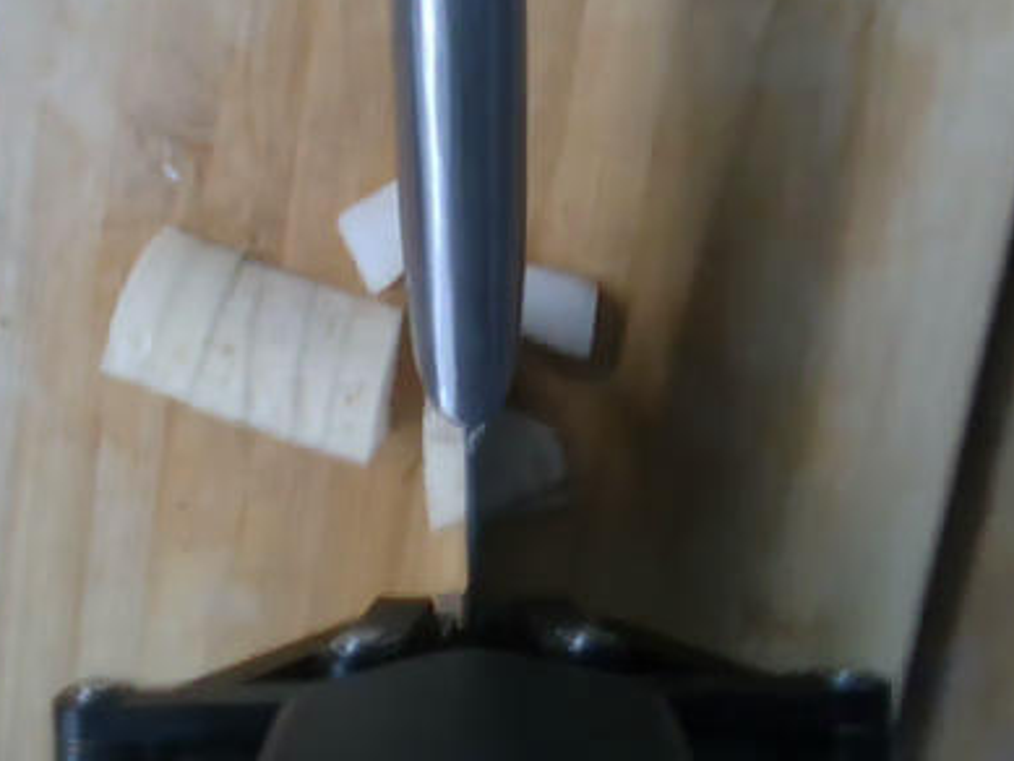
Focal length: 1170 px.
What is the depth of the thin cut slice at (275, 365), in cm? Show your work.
Real span ≈ 3.4 cm
Edge pixels: (265, 430), (289, 278)
Span in pixels = √((289 − 265)² + (430 − 278)²) = 154 px
Distance = focal length × real span ÷ span in pixels = 1170 × 3.4 ÷ 154 = 25.8 cm
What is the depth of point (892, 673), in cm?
26.8
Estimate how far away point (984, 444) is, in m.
0.27
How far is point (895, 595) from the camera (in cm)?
26.5
